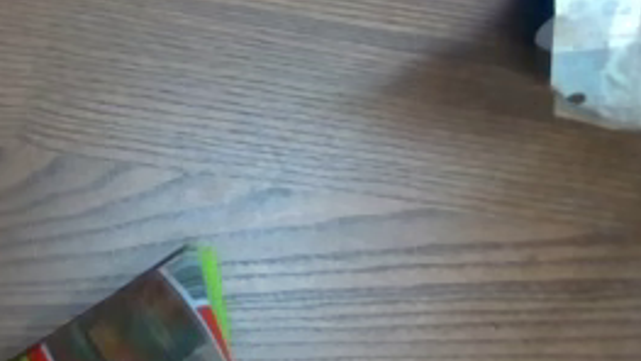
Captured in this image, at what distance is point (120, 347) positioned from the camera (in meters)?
0.34

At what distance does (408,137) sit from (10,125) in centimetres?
20.6

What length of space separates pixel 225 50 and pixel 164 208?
8.8 centimetres

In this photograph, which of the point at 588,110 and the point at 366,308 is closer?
the point at 588,110

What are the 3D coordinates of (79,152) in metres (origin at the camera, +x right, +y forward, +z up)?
(-0.120, 0.383, 0.014)

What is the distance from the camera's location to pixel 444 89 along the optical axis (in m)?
0.45

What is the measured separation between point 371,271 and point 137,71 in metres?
0.16

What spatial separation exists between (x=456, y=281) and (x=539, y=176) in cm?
7.5

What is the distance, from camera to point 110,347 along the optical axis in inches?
13.58

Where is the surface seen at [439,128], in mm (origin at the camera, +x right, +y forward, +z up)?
(61, 443, 27)

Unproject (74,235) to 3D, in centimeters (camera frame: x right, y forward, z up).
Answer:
(-12.1, 37.7, -2.7)

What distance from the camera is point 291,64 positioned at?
0.42 meters

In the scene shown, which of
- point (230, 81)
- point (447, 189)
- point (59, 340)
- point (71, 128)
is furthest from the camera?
point (447, 189)

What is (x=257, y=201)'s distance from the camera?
0.41m

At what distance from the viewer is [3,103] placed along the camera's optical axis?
1.230 feet

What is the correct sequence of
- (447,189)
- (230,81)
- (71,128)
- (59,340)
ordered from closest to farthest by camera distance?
1. (59,340)
2. (71,128)
3. (230,81)
4. (447,189)

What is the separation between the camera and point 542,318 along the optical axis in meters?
0.45

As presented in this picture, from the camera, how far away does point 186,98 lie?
403 millimetres

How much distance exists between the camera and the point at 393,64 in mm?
440

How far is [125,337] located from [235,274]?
0.07m

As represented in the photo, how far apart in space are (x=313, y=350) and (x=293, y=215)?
0.228ft

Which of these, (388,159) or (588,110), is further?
(388,159)
